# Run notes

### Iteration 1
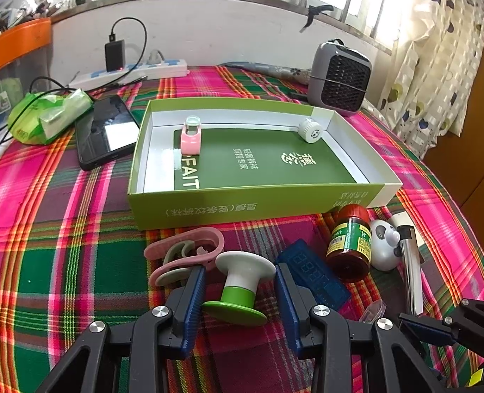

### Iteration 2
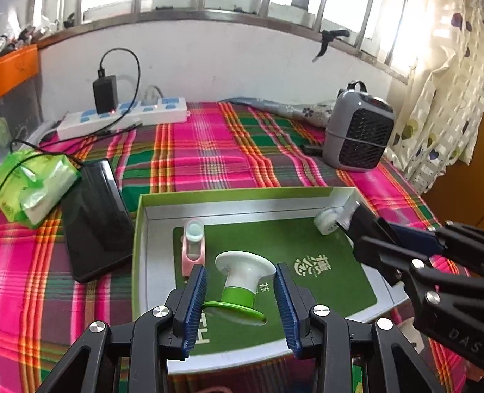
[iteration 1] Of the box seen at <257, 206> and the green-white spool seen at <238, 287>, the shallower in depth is the green-white spool.

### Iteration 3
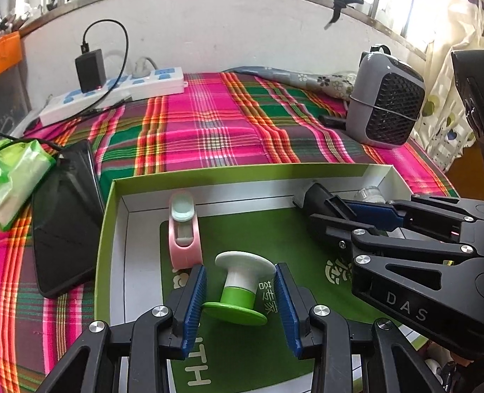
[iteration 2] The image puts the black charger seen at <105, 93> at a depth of 12 in.

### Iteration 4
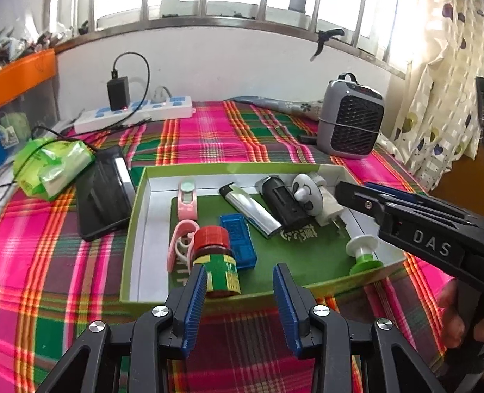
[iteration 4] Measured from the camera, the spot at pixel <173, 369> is 4 in away.
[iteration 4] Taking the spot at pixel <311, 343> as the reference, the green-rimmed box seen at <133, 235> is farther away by 4 in.
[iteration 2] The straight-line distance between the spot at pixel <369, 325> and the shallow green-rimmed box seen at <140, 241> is 6 in.
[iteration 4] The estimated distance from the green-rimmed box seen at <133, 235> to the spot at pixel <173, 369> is 4 in.
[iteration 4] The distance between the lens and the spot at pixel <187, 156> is 11 in.
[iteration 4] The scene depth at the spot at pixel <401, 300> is 6 in.
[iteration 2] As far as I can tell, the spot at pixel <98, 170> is 9 in from the camera.
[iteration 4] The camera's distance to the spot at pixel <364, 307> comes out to 6 in.
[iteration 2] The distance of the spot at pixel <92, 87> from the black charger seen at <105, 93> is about 6 in.
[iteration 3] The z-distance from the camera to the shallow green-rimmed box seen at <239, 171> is 6 in.
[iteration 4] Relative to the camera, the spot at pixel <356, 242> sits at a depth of 7 in.
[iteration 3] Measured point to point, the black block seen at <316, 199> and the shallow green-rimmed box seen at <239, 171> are 2 in apart.
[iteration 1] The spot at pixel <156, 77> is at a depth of 14 in.
